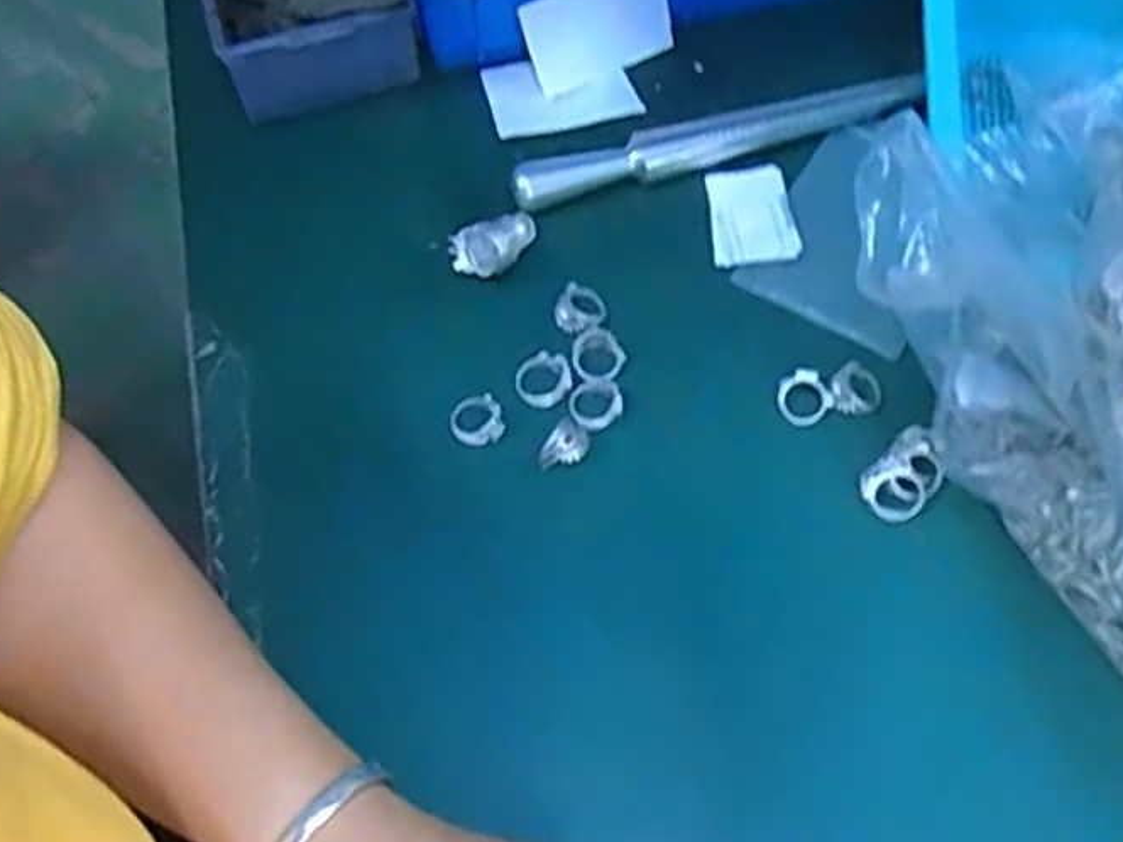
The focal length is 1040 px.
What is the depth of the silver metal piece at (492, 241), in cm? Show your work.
Opposite edges: (449, 259), (537, 234)
Real size ~ 4.1 cm
Size in the image = sqrt((537 - 449)**2 + (259 - 234)**2) = 91 px
Distance from the camera = focal length * real size / size in the image = 1040 * 4.1 / 91 = 46.9 cm
